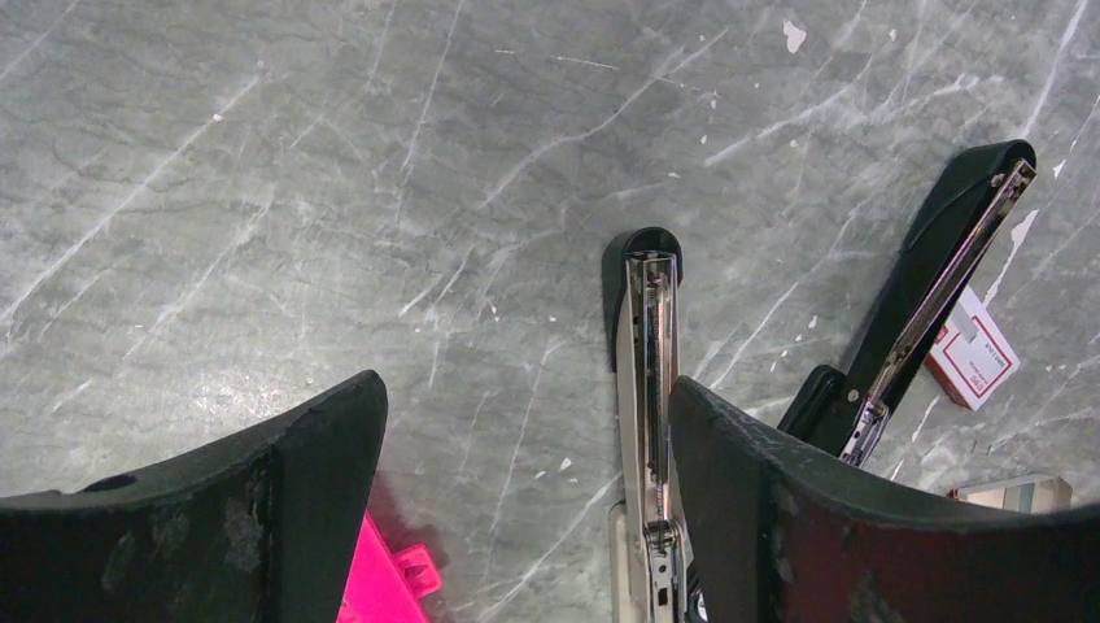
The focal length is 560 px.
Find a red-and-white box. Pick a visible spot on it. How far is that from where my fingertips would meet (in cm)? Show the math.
Where the fingertips would meet: pixel (525, 380), depth: about 14.9 cm
Red-and-white box: pixel (972, 362), depth: about 30.2 cm
Forward = object depth - fingertip depth = 30.2 - 14.9 = 15.3 cm
Right of the fingertips: about 23.7 cm
Down from the fingertips: about 0.9 cm
Straight-line distance = sqrt(forward^2 + right^2 + down^2) = sqrt(15.3^2 + 23.7^2 + 0.9^2) = 28.2 cm
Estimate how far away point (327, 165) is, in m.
0.216
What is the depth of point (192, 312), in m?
0.216
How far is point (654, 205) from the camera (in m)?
0.251
